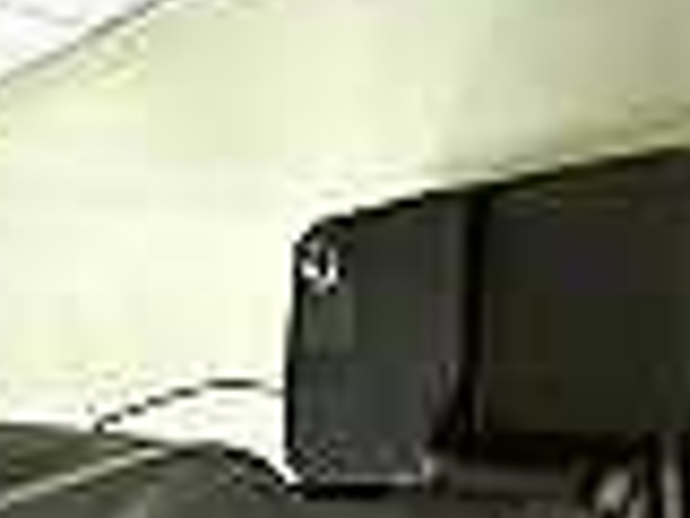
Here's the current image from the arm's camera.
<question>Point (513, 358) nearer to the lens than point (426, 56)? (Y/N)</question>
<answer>Y</answer>
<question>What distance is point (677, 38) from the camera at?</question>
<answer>86.8 cm</answer>
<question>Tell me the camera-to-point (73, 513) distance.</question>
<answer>24.5 cm</answer>
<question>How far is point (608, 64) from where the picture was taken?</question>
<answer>91.6 cm</answer>
